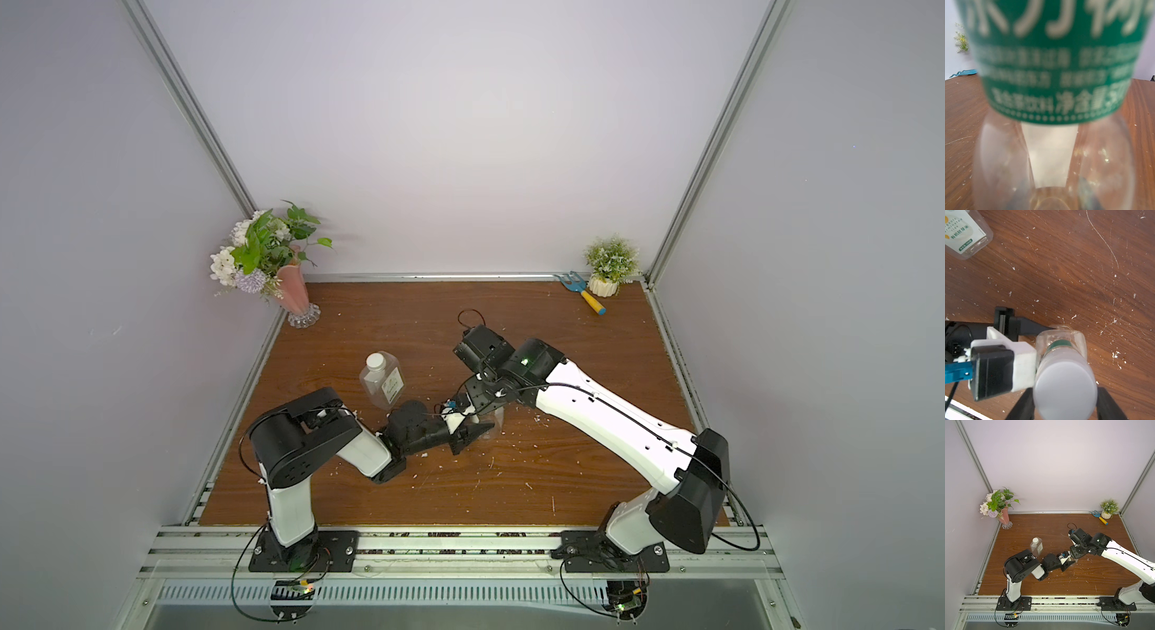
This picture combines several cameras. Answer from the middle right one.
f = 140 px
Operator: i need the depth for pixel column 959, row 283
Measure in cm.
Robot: I'd say 29.9 cm.
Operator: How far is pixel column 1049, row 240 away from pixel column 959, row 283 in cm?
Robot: Estimated: 20.7 cm.
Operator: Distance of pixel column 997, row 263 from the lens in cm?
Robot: Looks like 29.9 cm.
